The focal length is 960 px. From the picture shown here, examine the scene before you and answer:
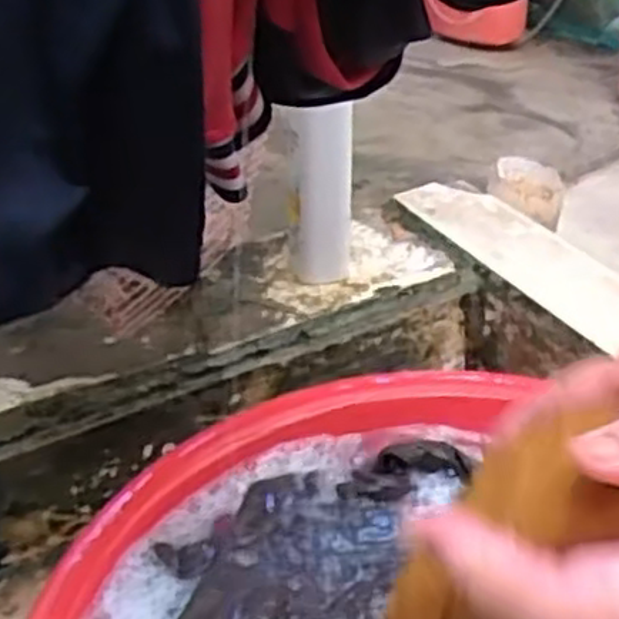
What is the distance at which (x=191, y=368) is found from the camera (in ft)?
2.489

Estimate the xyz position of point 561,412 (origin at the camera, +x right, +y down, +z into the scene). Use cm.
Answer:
(10.0, 4.0, 38.4)

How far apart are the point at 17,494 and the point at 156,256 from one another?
0.373 meters

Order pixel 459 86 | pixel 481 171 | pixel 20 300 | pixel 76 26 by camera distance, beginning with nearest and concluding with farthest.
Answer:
1. pixel 76 26
2. pixel 20 300
3. pixel 481 171
4. pixel 459 86

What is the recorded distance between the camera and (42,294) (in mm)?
380

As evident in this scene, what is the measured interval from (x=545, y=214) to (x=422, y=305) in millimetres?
244

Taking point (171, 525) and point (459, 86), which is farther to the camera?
point (459, 86)

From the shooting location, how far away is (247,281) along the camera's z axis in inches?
33.30

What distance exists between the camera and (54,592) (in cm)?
53.4

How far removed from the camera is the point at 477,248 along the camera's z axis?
34.91 inches

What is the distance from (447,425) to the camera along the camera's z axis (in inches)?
26.25

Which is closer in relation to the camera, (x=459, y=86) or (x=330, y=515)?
(x=330, y=515)

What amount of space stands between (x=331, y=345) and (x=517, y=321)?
166mm

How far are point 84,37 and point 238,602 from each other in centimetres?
33.1

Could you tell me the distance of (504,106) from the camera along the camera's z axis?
1497 mm

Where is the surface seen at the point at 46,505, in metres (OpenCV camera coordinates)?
(-0.190, 0.139, 0.729)

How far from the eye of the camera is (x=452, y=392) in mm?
678

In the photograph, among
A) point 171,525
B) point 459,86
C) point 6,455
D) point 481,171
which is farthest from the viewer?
point 459,86

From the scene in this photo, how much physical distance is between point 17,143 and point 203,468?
12.07 inches

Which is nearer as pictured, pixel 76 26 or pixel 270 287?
pixel 76 26

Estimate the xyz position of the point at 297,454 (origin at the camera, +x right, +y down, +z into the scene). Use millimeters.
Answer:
(-7, 93, 645)

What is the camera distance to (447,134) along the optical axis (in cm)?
135.7

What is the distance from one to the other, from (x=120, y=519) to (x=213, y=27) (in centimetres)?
32.3
